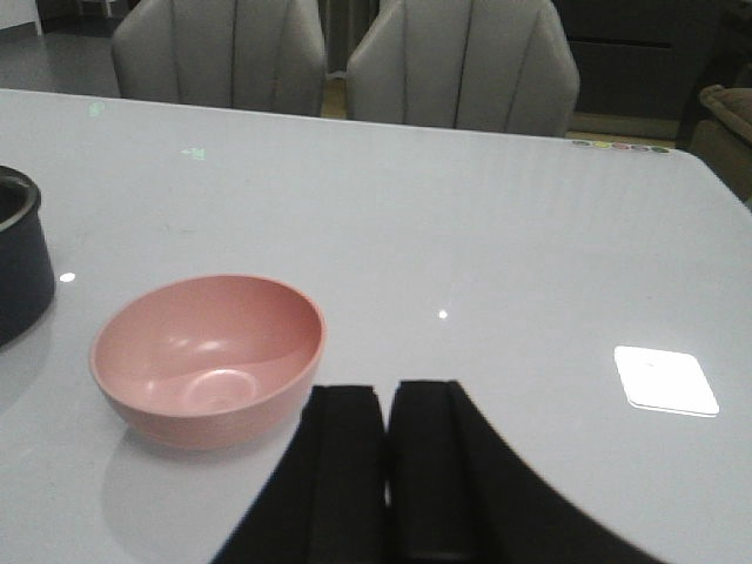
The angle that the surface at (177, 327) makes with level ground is 71°.
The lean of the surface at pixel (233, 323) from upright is 28°.
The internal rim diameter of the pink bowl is 13cm.
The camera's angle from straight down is 57°.
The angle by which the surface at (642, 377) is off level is 0°.
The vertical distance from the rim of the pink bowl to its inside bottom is 5cm.
